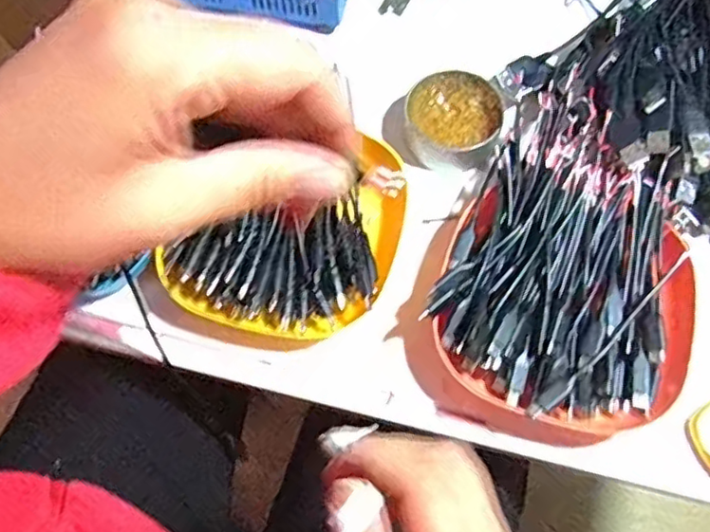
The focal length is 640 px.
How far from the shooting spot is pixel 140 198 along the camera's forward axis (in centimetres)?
16.7

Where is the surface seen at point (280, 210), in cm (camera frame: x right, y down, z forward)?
(-4.3, -3.2, 36.7)

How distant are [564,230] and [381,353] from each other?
0.126 m

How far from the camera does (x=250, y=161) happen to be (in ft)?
0.609

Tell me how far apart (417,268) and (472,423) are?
0.321 feet

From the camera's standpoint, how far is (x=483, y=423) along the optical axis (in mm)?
358

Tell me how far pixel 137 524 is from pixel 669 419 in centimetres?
31.6

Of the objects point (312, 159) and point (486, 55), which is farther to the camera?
point (486, 55)

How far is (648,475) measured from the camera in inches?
13.51

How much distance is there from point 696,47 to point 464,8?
0.532 feet

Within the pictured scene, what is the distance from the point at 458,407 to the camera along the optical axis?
36.2 centimetres

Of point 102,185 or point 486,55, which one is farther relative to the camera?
point 486,55

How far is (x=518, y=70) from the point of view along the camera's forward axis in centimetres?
43.3

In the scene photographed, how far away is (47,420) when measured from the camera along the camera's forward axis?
18.09 inches

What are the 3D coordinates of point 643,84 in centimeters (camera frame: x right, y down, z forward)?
(17.7, -11.1, 39.0)

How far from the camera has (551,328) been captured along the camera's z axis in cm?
34.3

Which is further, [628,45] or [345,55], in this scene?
[345,55]

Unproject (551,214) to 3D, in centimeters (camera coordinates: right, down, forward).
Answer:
(11.1, -2.9, 36.1)

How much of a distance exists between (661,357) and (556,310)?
2.28 inches

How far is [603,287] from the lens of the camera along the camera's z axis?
0.351 metres

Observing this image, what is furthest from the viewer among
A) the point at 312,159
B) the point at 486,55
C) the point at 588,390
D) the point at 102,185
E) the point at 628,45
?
the point at 486,55

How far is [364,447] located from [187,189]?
123mm

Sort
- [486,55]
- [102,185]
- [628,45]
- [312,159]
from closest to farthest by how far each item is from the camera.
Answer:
[102,185], [312,159], [628,45], [486,55]
